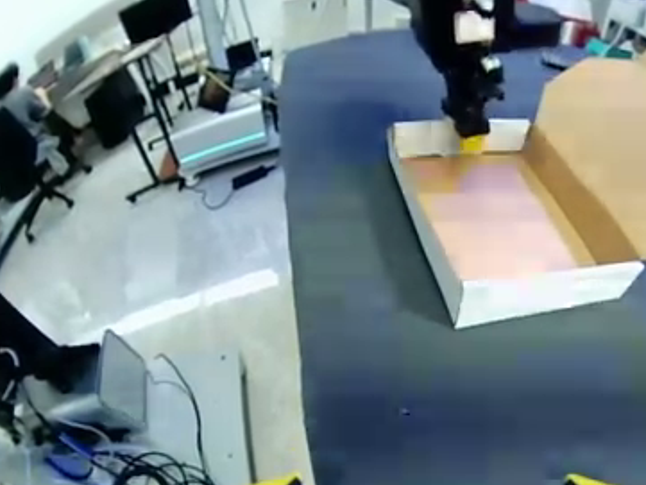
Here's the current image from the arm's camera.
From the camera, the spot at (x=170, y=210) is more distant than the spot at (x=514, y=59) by 1.15 meters.
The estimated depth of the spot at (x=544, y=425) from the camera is 0.17 meters.
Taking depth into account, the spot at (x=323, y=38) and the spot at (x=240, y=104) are 1.31 meters apart.
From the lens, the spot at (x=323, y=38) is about 2.54 meters away.
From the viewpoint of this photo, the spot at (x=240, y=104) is 1.64 meters away.
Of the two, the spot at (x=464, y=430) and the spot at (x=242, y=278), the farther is the spot at (x=242, y=278).
